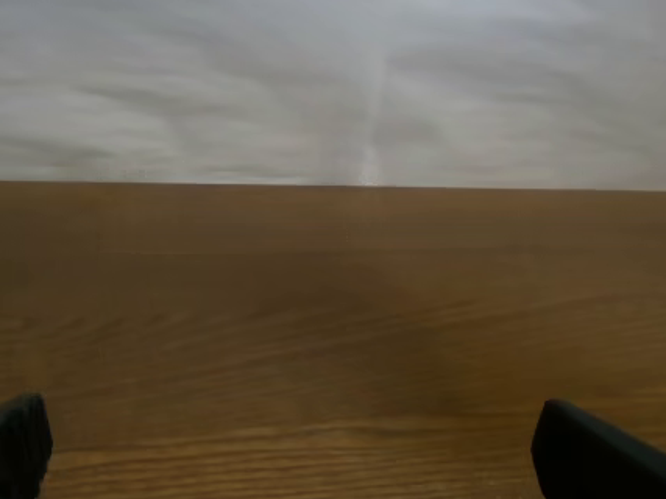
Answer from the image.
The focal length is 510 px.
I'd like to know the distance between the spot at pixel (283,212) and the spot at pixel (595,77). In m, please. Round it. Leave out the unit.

0.46

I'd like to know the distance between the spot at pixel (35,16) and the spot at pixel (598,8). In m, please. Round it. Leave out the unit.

0.66

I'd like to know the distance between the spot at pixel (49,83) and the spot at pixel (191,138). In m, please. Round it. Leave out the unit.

0.16

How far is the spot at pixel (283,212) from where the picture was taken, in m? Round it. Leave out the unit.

0.59

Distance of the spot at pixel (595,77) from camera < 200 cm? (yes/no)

yes

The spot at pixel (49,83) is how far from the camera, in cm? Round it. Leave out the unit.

52

